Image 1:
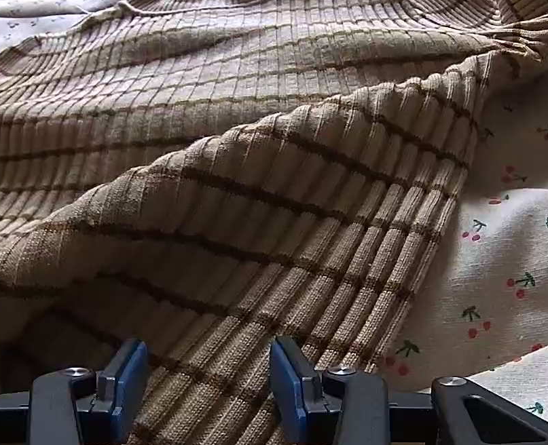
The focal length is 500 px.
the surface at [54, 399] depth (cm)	7.8
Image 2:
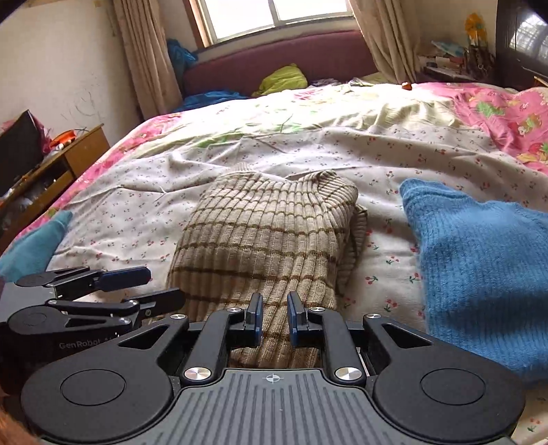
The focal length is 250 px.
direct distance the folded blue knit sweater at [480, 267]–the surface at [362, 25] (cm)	200.5
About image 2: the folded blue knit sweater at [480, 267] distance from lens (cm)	14.7
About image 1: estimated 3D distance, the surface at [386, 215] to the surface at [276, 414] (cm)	9.0
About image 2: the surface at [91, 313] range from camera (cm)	12.7
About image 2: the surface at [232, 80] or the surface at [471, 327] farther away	surface at [232, 80]
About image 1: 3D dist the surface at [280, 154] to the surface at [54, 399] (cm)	14.8
